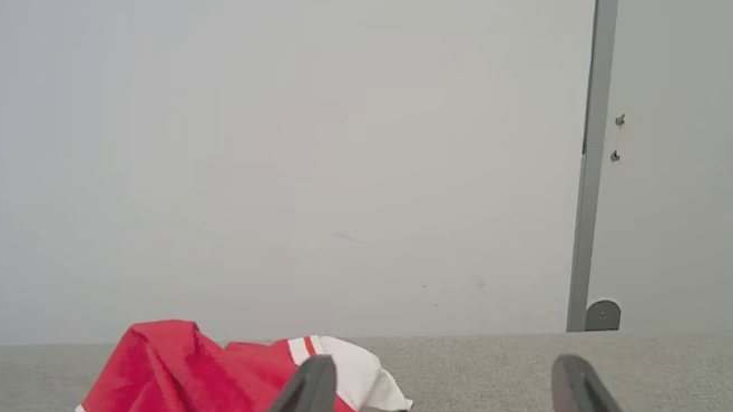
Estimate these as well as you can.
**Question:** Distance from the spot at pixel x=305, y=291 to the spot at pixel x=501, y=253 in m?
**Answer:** 0.217 m.

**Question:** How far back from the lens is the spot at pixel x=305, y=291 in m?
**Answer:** 0.608 m.

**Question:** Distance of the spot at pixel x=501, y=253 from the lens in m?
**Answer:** 0.571 m.

